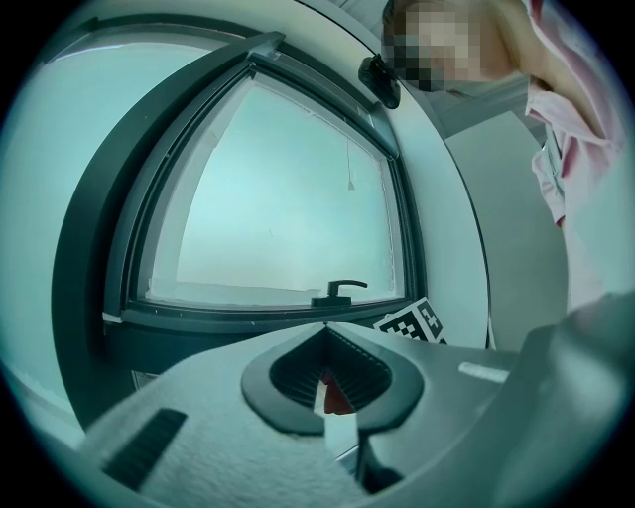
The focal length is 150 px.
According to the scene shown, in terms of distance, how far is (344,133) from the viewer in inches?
23.14

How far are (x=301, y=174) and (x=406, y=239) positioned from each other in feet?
1.67

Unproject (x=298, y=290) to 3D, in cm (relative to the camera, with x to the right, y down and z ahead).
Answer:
(-5.3, 9.3, 34.2)

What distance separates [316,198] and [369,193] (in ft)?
1.02

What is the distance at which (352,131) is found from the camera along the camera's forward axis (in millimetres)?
570

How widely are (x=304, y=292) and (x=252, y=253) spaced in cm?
14.8

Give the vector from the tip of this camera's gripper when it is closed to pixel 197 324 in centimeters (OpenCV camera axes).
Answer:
(-17.3, 4.7, 4.6)

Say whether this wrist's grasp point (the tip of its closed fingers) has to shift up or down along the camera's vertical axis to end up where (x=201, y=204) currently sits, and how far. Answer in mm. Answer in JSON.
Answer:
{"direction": "up", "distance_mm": 146}

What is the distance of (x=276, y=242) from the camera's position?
33.3 cm

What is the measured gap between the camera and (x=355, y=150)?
2.055 feet

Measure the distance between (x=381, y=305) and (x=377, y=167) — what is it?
0.70 meters

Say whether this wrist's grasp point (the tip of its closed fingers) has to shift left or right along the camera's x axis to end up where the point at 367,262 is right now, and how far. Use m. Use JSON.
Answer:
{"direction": "right", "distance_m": 0.159}

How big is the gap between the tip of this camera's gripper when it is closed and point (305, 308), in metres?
0.20

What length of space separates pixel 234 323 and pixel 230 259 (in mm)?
134

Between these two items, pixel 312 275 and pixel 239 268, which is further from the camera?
pixel 312 275

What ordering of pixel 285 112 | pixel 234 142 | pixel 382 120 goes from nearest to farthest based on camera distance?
pixel 234 142
pixel 285 112
pixel 382 120

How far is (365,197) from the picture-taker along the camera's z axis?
1.933ft

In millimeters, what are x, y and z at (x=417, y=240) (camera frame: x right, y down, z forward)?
(433, -45, 606)

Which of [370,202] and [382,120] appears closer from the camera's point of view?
[370,202]

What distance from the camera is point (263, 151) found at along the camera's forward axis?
0.35 m

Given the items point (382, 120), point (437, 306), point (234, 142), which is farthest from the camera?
point (382, 120)

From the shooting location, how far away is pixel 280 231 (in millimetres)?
344

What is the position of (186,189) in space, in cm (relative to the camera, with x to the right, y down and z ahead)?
(-27.3, -12.5, 23.0)

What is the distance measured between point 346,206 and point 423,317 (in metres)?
0.41

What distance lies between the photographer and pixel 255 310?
24.0 cm

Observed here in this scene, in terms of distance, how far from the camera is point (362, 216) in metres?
0.55

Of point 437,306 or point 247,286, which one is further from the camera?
point 437,306
